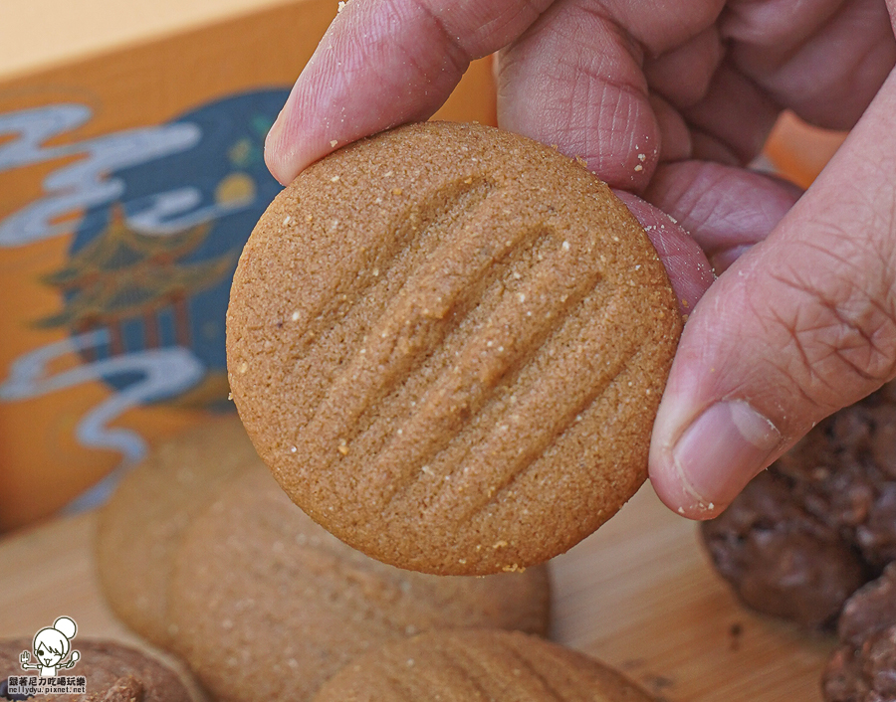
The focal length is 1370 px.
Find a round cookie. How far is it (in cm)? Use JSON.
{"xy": [450, 349], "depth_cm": 18.2}
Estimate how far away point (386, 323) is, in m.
0.180
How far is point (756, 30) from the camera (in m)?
0.234
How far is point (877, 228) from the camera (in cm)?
17.1
